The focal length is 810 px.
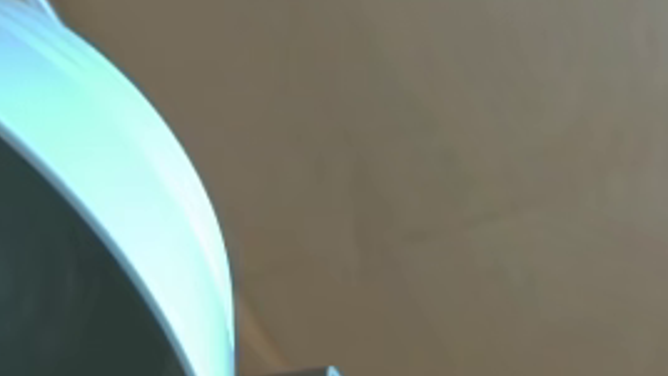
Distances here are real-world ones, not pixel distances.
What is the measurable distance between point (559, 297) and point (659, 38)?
1.113 feet

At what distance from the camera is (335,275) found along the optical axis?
0.872 meters

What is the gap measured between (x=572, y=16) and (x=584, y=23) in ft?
0.047

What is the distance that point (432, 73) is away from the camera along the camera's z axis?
69.6 cm

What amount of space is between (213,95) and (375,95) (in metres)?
0.139

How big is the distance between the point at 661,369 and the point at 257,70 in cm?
67.7

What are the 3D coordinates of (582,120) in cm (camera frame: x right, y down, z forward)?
(21.5, -6.0, 74.9)

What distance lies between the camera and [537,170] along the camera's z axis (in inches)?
31.08

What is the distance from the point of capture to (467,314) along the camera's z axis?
0.942 meters

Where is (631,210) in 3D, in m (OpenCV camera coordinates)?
(0.287, 0.022, 0.839)

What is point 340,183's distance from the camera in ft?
2.545

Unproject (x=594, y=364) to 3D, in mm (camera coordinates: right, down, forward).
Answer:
(310, 215, 1033)

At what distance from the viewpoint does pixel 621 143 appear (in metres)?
0.774

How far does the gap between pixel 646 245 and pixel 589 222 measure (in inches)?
3.08

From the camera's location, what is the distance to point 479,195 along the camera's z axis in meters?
0.804

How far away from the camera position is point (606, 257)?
2.918 feet

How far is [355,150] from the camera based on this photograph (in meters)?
0.749
